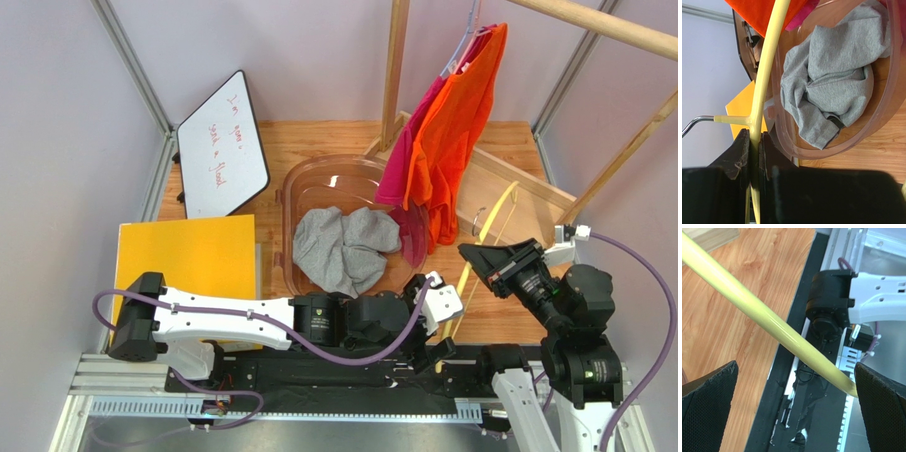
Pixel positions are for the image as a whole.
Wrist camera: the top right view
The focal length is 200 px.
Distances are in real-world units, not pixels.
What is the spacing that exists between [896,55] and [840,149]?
0.159 m

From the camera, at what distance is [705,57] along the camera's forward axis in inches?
35.11

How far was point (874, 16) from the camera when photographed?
14.75 inches

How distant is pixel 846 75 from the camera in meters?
0.403

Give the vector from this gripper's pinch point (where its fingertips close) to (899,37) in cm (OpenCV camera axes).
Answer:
(15.8, -11.0, 13.0)

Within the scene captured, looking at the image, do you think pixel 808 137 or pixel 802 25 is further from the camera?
pixel 802 25

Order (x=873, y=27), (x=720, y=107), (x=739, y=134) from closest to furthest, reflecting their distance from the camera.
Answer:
(x=739, y=134)
(x=873, y=27)
(x=720, y=107)

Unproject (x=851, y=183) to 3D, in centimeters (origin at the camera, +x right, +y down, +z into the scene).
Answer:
(0.9, 1.2, 3.5)

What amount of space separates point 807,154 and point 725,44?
769 mm

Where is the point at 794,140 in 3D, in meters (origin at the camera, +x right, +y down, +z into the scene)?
(-0.001, 0.071, 0.505)

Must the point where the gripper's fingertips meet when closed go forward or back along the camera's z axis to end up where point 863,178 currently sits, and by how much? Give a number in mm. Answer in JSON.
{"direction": "back", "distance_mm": 111}

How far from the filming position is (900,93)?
308mm

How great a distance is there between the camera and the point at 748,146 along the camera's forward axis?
104mm

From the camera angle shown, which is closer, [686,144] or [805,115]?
[805,115]

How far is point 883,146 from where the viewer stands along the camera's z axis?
410mm

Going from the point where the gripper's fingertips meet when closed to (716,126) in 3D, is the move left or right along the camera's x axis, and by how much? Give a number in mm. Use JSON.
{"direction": "left", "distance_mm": 334}

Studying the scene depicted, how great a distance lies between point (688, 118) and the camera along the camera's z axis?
82.1 cm

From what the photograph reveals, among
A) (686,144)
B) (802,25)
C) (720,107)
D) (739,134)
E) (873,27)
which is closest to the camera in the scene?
(739,134)

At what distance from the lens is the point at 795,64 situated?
1.560ft

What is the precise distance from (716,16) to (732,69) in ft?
0.864

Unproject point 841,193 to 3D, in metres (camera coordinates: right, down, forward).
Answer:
(0.007, 0.013, 0.034)

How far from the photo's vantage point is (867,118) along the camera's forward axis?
439mm

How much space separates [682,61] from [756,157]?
902 millimetres

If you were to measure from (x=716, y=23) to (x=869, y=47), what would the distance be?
0.826 metres

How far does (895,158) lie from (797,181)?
0.406 meters

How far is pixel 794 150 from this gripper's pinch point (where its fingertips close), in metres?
0.338

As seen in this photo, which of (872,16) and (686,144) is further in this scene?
(686,144)
